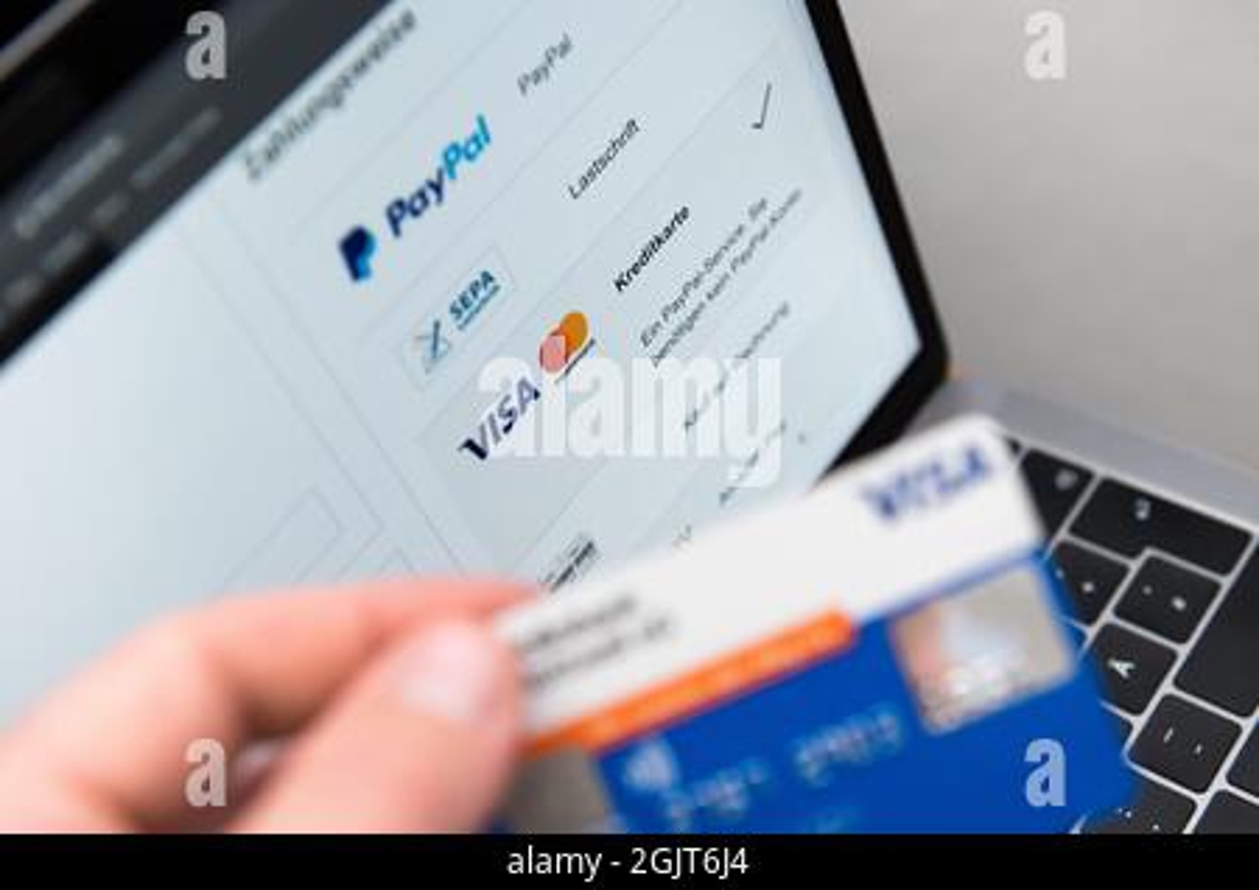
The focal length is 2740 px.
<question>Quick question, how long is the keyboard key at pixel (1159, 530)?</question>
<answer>I make the keyboard key at pixel (1159, 530) about 1.0 inches.</answer>
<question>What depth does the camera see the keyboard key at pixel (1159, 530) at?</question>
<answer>Somewhere near 16.3 inches.</answer>
